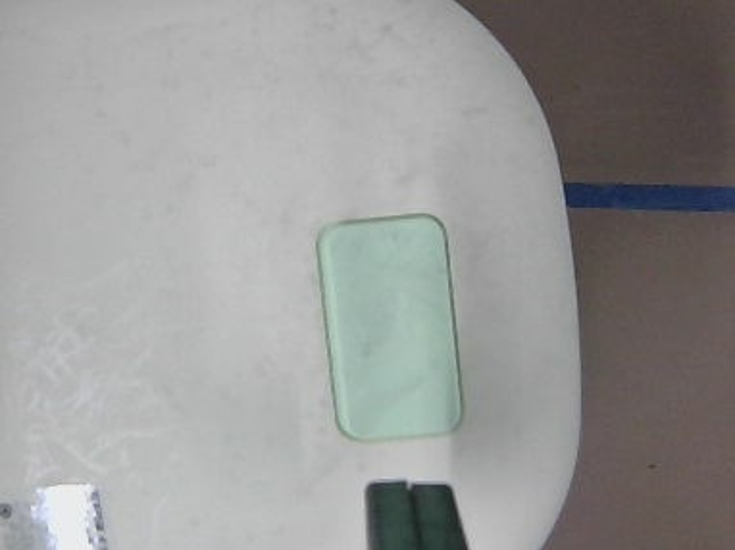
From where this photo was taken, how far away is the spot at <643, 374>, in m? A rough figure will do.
0.37
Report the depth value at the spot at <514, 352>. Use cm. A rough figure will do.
18
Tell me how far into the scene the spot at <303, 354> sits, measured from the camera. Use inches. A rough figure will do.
7
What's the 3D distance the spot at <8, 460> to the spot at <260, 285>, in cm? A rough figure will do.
7
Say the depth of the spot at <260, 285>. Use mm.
179
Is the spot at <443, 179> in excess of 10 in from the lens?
Nope
